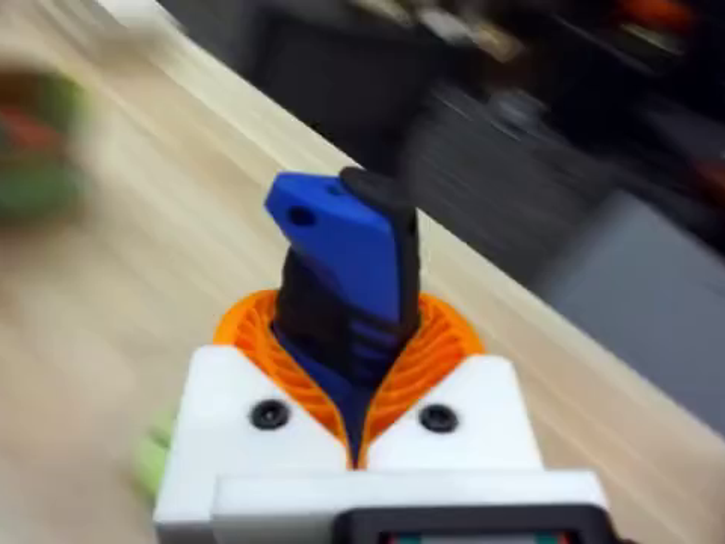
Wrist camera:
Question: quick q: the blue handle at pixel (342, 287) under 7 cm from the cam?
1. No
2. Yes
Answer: 1. No

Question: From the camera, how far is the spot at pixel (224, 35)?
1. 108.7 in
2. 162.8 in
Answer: 1. 108.7 in

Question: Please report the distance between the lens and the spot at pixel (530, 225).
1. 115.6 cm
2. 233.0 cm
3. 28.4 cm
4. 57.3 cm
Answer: 2. 233.0 cm

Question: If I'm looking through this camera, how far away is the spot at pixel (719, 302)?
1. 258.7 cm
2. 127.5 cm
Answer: 2. 127.5 cm

